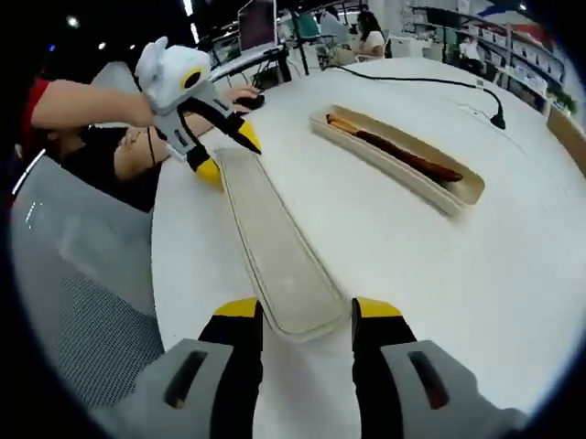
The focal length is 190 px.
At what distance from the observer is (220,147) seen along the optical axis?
0.318 metres

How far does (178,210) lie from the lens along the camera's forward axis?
0.239 meters

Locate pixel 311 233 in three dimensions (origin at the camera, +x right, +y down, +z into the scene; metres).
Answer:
(0.007, 0.018, 0.164)

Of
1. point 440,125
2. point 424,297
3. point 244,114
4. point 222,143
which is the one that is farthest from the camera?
point 244,114

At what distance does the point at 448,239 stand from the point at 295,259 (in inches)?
4.98

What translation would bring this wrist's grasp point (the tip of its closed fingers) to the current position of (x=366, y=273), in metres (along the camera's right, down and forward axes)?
(0.035, -0.011, 0.004)

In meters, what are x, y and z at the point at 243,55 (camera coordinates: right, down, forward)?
(-0.259, -0.676, 0.592)

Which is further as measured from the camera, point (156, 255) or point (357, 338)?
point (156, 255)

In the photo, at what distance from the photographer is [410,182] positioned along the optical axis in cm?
16.1

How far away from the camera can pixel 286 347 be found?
4.43 inches

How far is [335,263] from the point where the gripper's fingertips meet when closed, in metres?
0.026

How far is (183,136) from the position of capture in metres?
0.181

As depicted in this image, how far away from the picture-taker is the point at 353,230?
0.510ft

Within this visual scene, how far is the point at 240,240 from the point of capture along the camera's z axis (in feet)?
0.501

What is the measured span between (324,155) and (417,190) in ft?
0.373

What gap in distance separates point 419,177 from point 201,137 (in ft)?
1.468

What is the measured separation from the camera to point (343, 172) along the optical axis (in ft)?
0.651

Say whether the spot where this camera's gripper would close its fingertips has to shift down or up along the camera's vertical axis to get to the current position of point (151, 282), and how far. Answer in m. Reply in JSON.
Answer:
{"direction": "down", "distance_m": 0.046}

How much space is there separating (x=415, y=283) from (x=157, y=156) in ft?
1.799

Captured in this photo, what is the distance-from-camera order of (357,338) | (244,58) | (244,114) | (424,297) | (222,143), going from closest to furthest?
(357,338), (424,297), (222,143), (244,114), (244,58)

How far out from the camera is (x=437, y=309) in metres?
0.099

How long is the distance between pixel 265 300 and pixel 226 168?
176 millimetres

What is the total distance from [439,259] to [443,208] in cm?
4.8

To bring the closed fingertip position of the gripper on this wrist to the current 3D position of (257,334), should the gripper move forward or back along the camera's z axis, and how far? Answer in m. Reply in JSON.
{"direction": "back", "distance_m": 0.053}

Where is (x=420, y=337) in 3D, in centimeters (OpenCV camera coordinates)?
(7.9, 8.4, 9.2)

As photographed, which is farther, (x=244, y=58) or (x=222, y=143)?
(x=244, y=58)

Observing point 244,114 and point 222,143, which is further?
point 244,114
